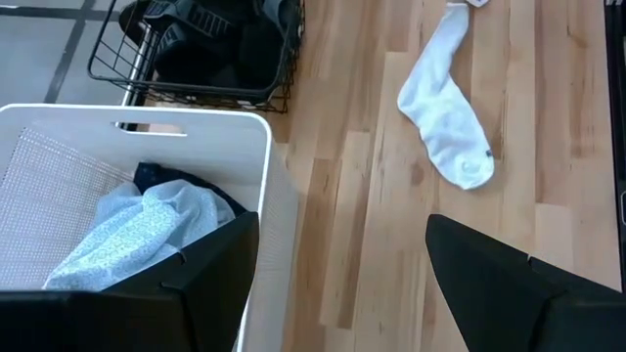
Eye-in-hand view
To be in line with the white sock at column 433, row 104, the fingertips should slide 16.5 centimetres right.
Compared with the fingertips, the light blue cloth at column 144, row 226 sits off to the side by 17.4 centimetres left.
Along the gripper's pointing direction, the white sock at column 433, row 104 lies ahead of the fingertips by 38.4 centimetres.
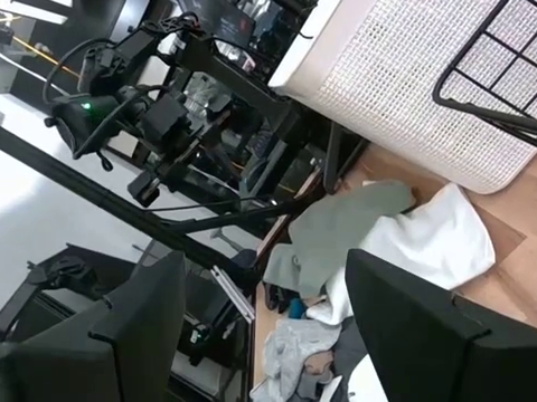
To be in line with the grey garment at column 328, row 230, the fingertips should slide 12.1 centimetres right.
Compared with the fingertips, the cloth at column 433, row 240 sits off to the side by 18.2 centimetres right.
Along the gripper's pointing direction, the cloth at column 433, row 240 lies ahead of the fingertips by 22.8 centimetres.
